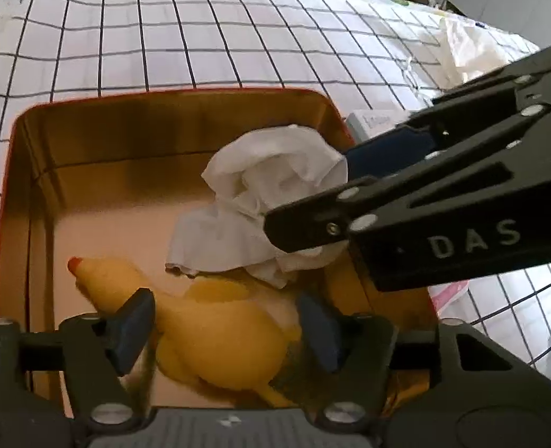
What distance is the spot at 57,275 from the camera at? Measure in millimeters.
192
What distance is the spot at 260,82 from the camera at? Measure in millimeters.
320
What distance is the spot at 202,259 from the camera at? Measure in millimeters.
206
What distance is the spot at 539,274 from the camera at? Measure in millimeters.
283
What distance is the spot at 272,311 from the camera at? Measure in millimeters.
212
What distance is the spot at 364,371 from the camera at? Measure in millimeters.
75
